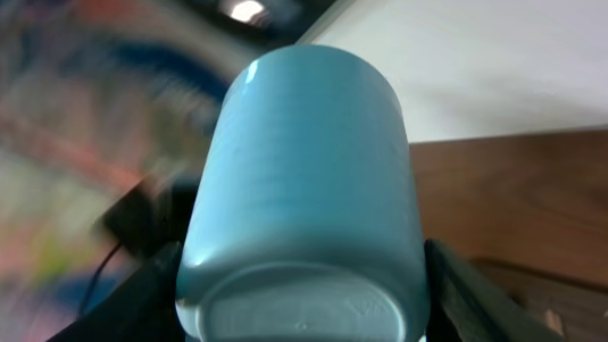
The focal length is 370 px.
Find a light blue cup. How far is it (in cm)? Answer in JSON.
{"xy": [304, 268], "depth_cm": 8.2}
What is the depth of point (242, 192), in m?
0.092
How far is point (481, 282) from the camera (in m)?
0.075
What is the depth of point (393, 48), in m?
0.575
